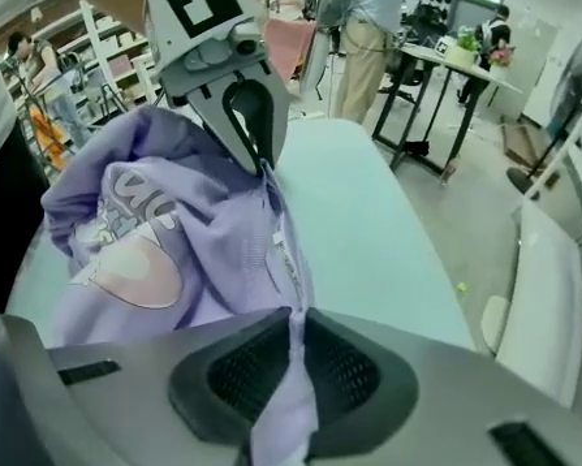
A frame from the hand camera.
- What depth would a depth sensor at the camera report for the point at 341,246? Report lengths in inches.
- roughly 7.1 in
- What depth would a depth sensor at the camera report for the point at 189,142? Report lengths in inches.
- roughly 6.5 in
- What depth would a depth sensor at the camera report for the point at 253,333? Report lengths in inches.
- roughly 3.3 in
- What depth would a depth sensor at the camera report for the point at 184,188? Report lengths in inches.
- roughly 5.8 in
